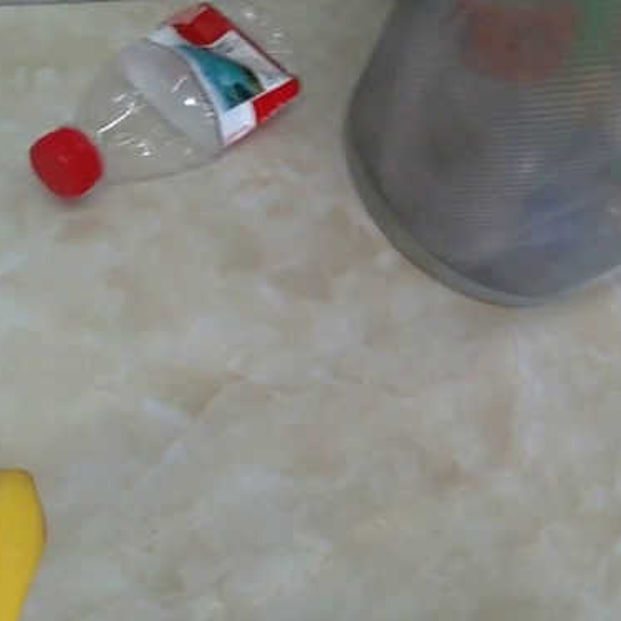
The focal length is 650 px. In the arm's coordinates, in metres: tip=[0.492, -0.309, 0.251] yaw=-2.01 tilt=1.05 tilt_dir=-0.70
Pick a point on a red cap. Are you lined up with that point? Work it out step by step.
Red cap: at (65, 158)
Spot straight below the gripper: (140, 600)
Offset right in the image ~ -0.073 m
Offset up in the image ~ 0.179 m
Image right, in the arm's axes = (cos(yaw), sin(yaw)) = (cos(-2.01), sin(-2.01)) = (-0.425, -0.905)
Image up, in the arm's axes = (-sin(yaw), cos(yaw)) = (0.905, -0.425)
Move = offset right * image right + offset up * image up = -0.073 * (-0.425, -0.905) + 0.179 * (0.905, -0.425) = (0.193, -0.010) m
New position = tip + move = (0.492, -0.309) + (0.193, -0.010) = (0.685, -0.319) m
Length of the move = sqrt(0.193**2 + (-0.010)**2) = 0.193 m
Lined up (within 0.02 m)? 0.193 >= 0.02, so no
